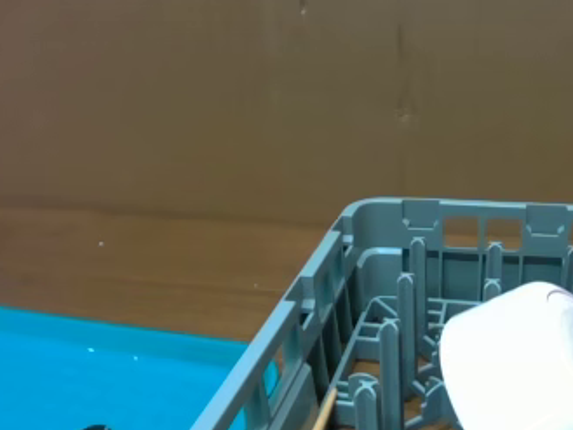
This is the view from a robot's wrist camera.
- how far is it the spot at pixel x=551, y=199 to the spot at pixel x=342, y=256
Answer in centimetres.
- My estimate is 28.5 cm.
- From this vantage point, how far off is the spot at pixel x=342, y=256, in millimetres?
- The camera is 399 mm from the spot at pixel x=342, y=256.
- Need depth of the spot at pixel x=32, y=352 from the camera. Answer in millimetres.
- It's roughly 482 mm from the lens.
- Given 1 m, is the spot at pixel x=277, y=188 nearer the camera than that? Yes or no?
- yes
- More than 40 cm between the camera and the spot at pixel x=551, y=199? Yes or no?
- yes
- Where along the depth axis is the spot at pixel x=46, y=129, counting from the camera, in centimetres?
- Around 78.7 cm.
